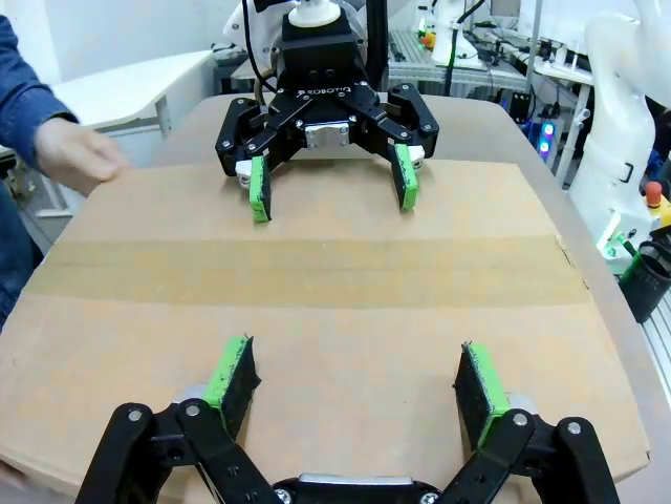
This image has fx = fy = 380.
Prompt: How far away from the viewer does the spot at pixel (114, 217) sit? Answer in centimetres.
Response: 23.7cm.

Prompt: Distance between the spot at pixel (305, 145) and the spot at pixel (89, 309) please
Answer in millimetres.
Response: 178mm.

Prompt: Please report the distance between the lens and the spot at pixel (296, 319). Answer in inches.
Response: 6.6in.

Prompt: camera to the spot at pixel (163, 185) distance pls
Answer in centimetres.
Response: 26.7cm.

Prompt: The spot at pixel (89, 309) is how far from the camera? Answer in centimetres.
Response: 16.9cm.

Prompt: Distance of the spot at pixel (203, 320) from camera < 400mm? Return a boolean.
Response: True

